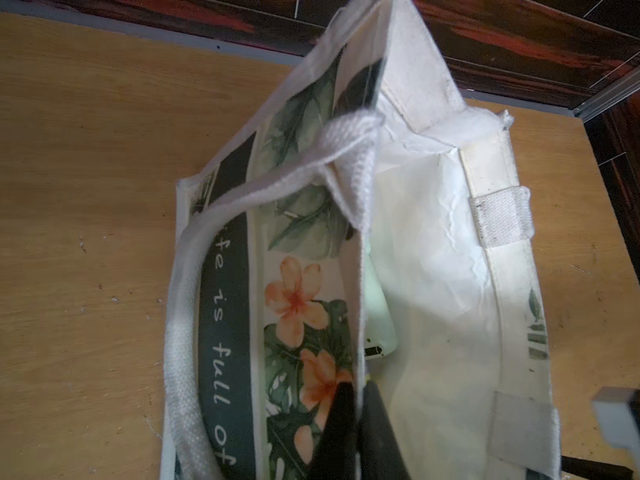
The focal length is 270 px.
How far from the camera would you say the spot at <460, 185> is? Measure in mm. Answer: About 190 mm
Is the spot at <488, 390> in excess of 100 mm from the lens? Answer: Yes
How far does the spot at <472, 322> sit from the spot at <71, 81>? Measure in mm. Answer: About 476 mm
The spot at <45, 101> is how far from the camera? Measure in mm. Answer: About 323 mm
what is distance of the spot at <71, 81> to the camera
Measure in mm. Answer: About 335 mm
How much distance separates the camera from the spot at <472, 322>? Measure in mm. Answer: About 201 mm
